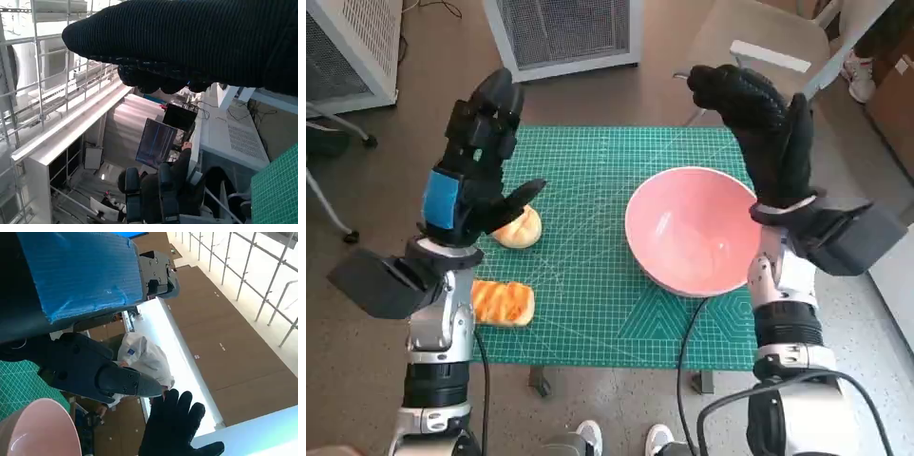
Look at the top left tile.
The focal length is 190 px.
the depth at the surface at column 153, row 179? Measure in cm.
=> 143.0 cm
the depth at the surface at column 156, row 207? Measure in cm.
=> 135.7 cm
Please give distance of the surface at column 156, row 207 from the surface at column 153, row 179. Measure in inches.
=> 7.8 in
